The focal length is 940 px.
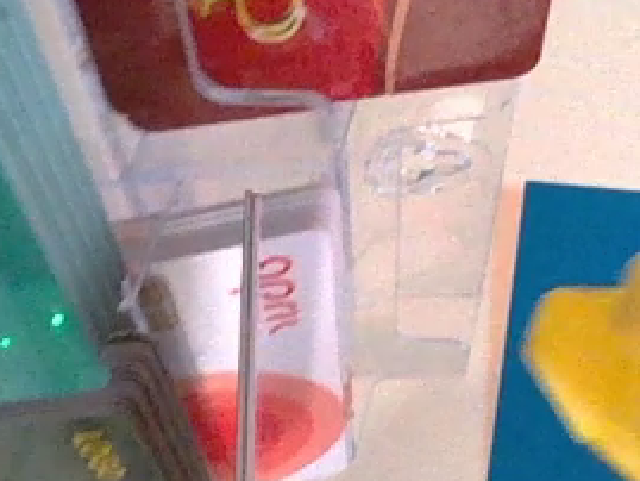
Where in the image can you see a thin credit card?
[246,436]

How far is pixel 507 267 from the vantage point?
555mm

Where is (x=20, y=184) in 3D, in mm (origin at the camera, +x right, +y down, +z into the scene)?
(-25, -5, 77)

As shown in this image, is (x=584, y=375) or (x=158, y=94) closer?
(x=158, y=94)

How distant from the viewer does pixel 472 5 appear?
0.341ft

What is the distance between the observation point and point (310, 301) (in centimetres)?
11.0

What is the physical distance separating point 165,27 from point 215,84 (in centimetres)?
1.0

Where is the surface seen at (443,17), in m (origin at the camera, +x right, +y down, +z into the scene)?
(0.013, -0.024, 0.105)

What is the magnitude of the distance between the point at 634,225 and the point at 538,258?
0.179 feet

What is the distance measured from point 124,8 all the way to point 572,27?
0.49 meters

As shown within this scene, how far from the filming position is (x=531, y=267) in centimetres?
55.3

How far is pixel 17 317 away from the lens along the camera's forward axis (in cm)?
8.7

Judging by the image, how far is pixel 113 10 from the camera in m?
0.10

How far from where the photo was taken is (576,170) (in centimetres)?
55.0

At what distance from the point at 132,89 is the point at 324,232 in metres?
0.03

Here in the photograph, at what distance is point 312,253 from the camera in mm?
105
